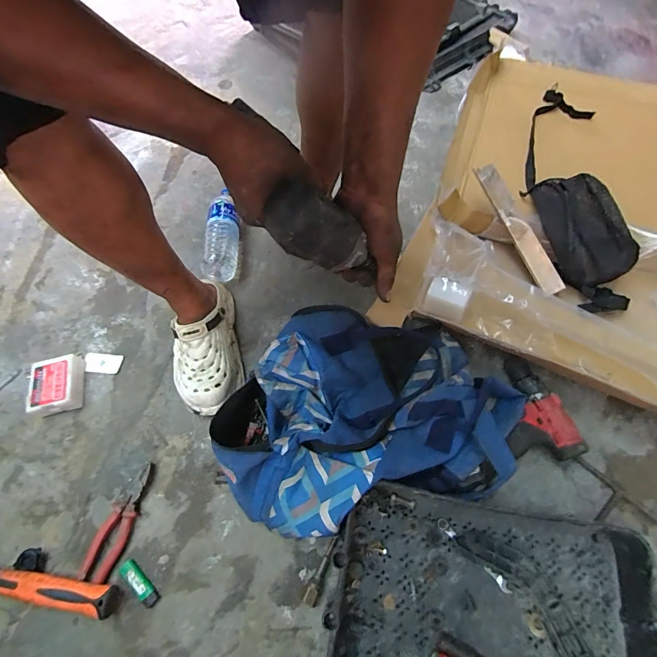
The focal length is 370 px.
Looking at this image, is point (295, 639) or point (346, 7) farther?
point (295, 639)

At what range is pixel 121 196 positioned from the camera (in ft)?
1.63

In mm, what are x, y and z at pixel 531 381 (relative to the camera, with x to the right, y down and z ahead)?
(364, 95, 666)

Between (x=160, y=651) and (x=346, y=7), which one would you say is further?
(x=160, y=651)

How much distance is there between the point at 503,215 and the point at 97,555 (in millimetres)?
970

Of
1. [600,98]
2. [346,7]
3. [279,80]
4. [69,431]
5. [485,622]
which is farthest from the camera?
[279,80]

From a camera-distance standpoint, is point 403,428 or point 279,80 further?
point 279,80

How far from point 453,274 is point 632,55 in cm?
102.4

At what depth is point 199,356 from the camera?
703 mm

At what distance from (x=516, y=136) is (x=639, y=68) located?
540 millimetres

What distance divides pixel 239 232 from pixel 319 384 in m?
0.46

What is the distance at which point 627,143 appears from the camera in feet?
3.06

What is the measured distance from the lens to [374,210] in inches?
16.90

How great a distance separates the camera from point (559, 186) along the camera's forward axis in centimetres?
77.1

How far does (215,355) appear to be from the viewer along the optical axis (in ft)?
2.32

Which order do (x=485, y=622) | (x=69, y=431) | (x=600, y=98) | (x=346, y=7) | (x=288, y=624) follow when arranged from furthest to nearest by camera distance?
(x=600, y=98) → (x=69, y=431) → (x=288, y=624) → (x=485, y=622) → (x=346, y=7)

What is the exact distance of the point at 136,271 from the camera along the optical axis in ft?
1.95

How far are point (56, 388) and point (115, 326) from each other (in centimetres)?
16.8

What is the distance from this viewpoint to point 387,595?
53.5cm

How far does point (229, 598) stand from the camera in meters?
0.59

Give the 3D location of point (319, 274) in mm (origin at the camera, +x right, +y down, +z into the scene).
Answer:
(-20, -122, 841)

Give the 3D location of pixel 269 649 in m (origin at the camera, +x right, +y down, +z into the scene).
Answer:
(-0.089, 0.482, 0.559)

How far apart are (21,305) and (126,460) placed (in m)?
0.48
